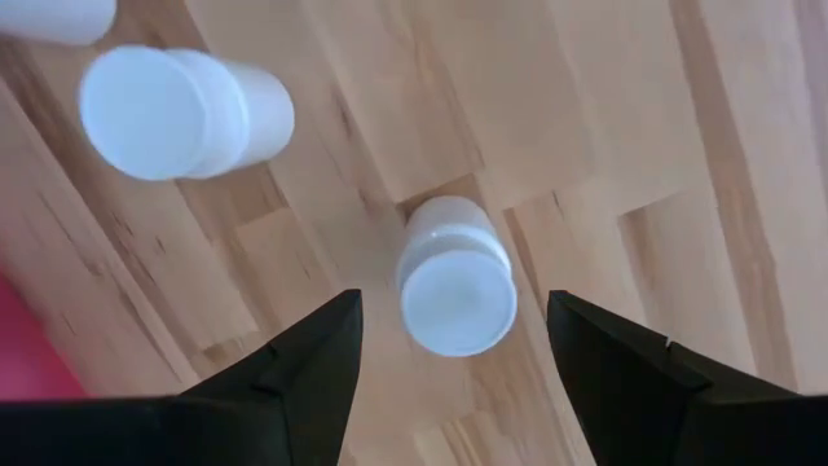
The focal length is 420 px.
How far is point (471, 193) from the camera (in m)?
0.189
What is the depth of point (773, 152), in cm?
18.0
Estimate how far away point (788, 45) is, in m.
0.169
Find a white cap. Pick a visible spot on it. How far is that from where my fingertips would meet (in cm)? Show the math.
Where the fingertips would meet: at (459, 305), depth: about 10.9 cm
White cap: at (142, 99), depth: about 11.2 cm
Ahead = object depth - fingertip depth = 11.2 - 10.9 = 0.3 cm
Right of the fingertips: about -8.5 cm
Down from the fingertips: about -5.4 cm
Total distance = sqrt(ahead^2 + right^2 + down^2) = sqrt(0.3^2 + (-8.5)^2 + (-5.4)^2) = 10.1 cm
